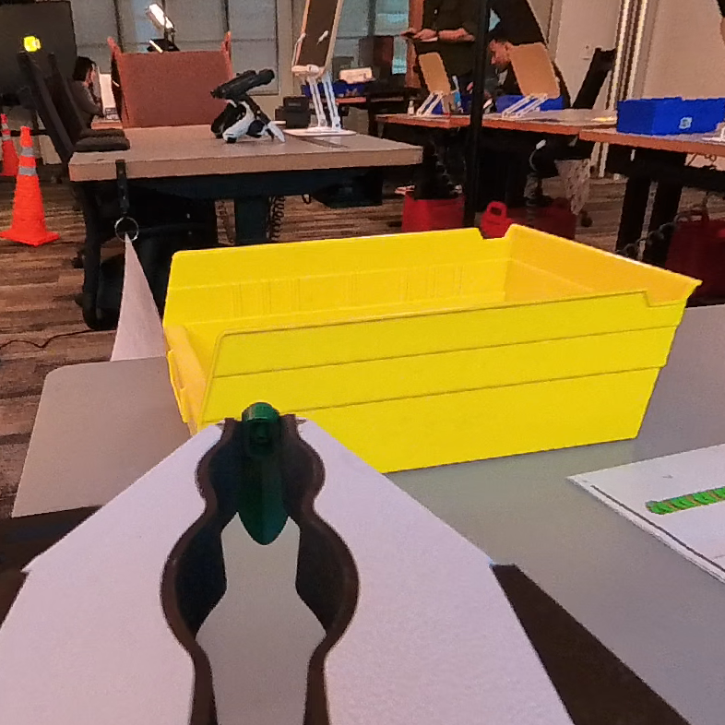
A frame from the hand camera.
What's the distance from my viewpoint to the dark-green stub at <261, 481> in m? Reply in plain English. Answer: That's 0.14 meters.
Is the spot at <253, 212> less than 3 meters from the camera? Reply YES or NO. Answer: YES
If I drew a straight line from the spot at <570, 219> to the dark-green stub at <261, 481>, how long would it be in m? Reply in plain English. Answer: Straight line: 4.19 meters.
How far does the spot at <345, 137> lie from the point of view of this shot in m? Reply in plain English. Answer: Close to 2.02 meters.
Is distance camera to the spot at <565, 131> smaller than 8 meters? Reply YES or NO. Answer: YES
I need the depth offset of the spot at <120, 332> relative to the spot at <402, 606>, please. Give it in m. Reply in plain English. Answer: It's 1.63 meters deeper.
